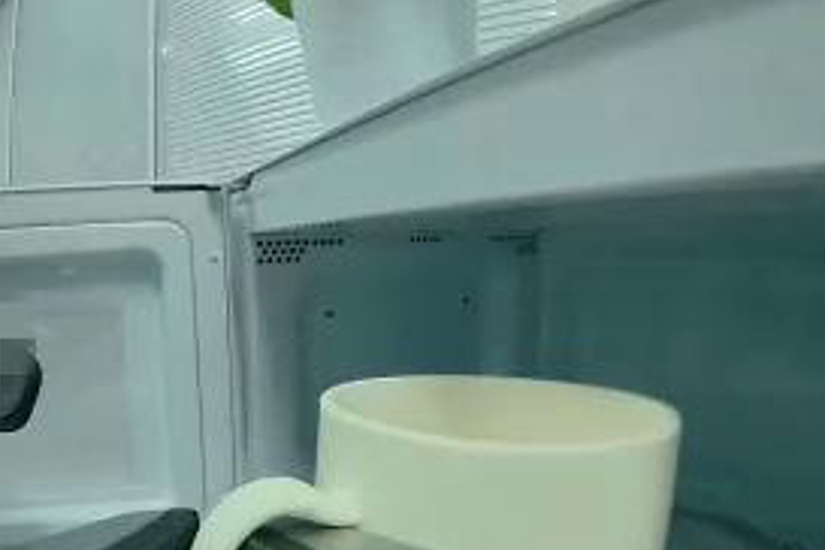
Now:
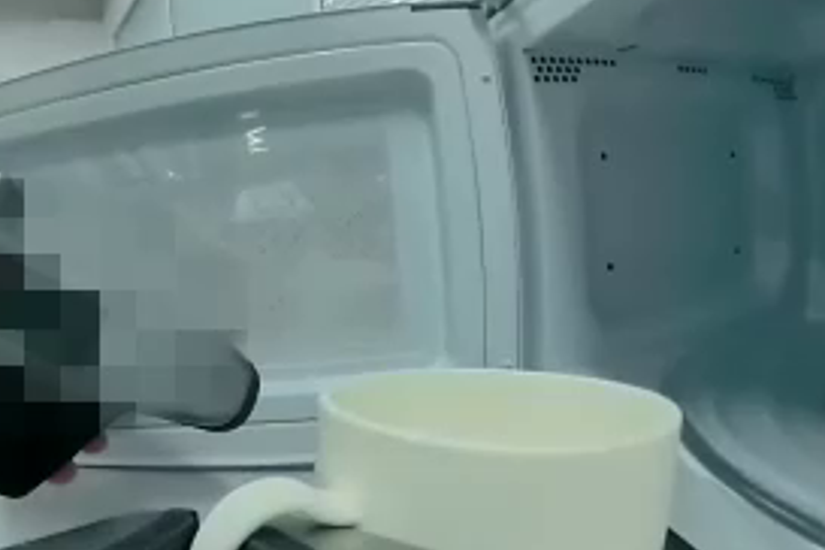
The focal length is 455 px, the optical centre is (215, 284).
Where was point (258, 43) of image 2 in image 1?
[10, 212]
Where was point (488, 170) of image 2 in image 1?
[209, 339]
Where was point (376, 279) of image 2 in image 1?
[111, 424]
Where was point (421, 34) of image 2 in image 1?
[159, 214]
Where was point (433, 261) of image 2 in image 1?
[160, 410]
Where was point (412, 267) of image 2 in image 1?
[142, 415]
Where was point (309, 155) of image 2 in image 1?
[53, 315]
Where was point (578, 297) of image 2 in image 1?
[288, 441]
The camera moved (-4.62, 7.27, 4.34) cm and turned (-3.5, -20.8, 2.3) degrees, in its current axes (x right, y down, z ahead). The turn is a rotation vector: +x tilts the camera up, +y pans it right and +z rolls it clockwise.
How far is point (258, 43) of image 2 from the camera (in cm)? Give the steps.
In image 1: (10, 212)
Lens distortion: too large to triangulate
Depth ≈ 22.2 cm
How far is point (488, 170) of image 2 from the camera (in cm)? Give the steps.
In image 1: (209, 339)
Lens distortion: too large to triangulate
Depth ≈ 21.0 cm
